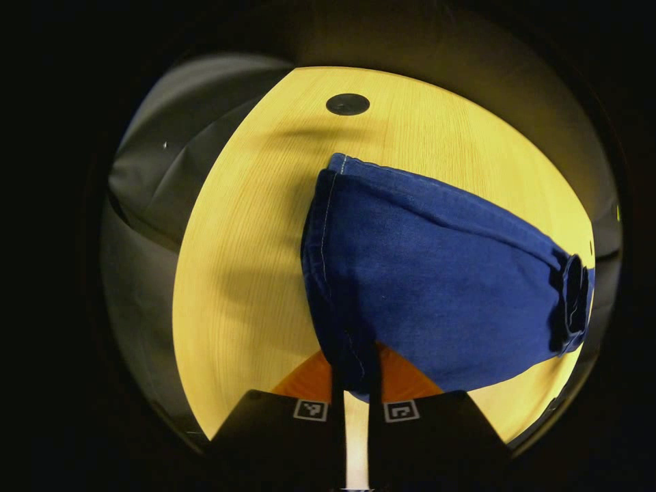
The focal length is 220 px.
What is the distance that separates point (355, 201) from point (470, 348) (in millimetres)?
193

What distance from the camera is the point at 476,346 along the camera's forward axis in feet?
0.485

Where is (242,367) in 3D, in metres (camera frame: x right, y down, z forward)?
(-0.086, 0.128, 0.164)

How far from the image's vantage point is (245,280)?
18.4cm

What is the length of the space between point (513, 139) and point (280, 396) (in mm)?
432

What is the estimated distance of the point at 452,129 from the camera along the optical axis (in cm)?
21.5

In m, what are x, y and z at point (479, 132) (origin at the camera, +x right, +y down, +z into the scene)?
(0.205, -0.187, 0.212)

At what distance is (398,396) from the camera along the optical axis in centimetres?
7.1

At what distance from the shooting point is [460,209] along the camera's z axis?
0.180m

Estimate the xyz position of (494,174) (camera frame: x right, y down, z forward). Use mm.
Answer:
(202, -104, 199)

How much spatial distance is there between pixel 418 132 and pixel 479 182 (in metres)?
0.101

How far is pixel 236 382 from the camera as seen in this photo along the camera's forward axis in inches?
6.31

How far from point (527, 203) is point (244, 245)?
13.38 inches

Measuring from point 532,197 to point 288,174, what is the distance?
12.38 inches

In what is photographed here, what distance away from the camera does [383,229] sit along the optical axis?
18.9 cm

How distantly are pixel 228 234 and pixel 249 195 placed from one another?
0.049 meters

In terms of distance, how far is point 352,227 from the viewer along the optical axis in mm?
191

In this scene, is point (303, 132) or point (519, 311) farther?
point (303, 132)

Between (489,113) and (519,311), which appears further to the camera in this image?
(489,113)

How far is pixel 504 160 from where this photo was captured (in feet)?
0.663
